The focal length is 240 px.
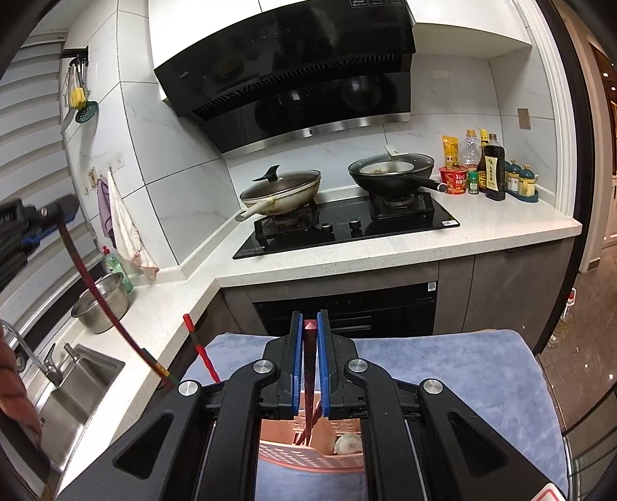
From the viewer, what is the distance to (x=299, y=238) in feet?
2.68

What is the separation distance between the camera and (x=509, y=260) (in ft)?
1.82

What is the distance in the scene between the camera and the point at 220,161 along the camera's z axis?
42.66 inches

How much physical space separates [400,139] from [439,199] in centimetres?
33.5

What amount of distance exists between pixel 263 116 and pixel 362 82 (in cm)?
42.3

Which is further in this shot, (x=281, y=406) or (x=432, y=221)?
(x=432, y=221)

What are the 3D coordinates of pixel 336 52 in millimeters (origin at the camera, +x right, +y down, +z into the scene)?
(87, -632, 573)

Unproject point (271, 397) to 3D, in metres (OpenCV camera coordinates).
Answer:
(-0.011, 0.044, 0.063)

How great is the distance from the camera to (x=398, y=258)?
0.60 meters

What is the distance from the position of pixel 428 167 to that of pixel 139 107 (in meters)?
1.00

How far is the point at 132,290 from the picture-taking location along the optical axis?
81.0 centimetres

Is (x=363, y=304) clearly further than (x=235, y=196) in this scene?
No

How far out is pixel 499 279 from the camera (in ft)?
1.94

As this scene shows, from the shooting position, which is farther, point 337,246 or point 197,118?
point 197,118

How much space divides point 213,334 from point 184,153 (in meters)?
0.69

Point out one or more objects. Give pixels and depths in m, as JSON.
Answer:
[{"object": "pink utensil basket", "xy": [309, 457], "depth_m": 0.186}, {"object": "blue towel", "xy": [445, 372], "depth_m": 0.312}, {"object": "black hob", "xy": [348, 228], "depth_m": 0.799}]

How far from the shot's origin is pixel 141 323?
0.58m

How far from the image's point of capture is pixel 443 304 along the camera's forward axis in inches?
26.43
